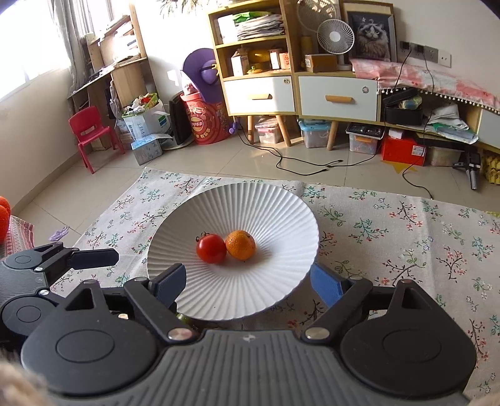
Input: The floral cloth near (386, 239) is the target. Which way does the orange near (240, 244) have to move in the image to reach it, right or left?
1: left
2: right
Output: 2
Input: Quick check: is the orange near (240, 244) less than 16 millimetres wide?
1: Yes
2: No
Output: 2
